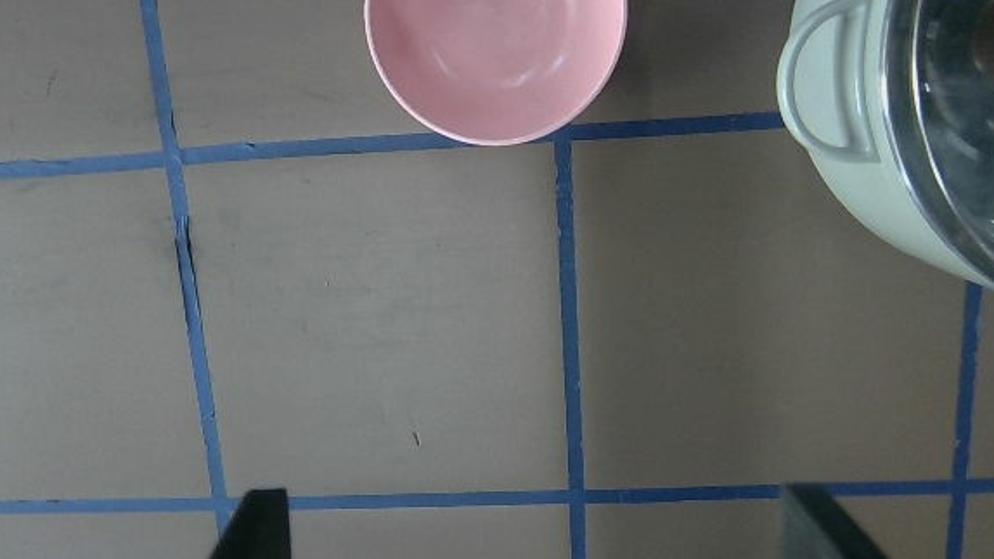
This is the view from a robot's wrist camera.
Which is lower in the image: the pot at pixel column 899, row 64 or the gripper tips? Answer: the gripper tips
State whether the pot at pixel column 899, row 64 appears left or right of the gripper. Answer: right
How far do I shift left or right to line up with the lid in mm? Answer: 233 millimetres right
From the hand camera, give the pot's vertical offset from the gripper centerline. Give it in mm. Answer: 103 millimetres up
